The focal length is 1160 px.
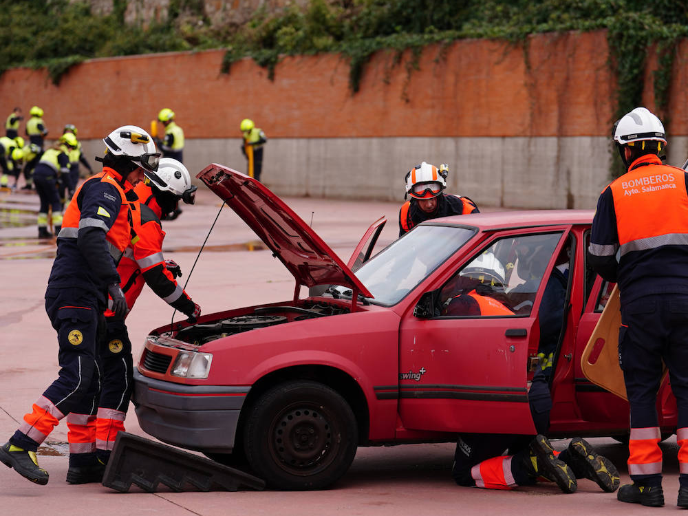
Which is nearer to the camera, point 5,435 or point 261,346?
point 261,346

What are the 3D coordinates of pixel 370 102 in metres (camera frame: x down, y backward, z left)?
(-4.08, -30.63, -0.70)

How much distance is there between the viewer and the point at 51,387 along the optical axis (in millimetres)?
6516

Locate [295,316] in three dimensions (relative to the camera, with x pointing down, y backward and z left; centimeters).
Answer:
(34, -675, 28)

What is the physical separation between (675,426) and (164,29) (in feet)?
117

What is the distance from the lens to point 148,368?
21.9 ft

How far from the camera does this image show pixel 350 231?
2155 cm

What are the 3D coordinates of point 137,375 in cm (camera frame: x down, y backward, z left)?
(69, -678, 120)

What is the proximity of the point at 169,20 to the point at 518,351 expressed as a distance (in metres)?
35.9

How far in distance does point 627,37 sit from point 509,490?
19.6 metres

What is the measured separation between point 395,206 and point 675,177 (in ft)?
76.8

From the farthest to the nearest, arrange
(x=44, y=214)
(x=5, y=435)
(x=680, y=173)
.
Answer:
(x=44, y=214)
(x=5, y=435)
(x=680, y=173)

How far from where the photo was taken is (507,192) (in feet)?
90.6

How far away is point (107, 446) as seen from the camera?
6.85 metres

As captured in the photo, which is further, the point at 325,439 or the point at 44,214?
the point at 44,214

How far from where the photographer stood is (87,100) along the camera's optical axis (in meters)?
39.6

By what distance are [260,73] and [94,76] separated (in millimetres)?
8374

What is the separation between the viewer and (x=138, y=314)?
12410mm

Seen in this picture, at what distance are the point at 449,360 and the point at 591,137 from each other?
20.2 m

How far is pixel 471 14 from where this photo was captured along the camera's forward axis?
1168 inches

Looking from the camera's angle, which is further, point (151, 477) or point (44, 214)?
point (44, 214)

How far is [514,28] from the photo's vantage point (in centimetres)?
2696

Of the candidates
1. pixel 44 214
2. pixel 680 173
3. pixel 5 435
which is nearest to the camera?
pixel 680 173
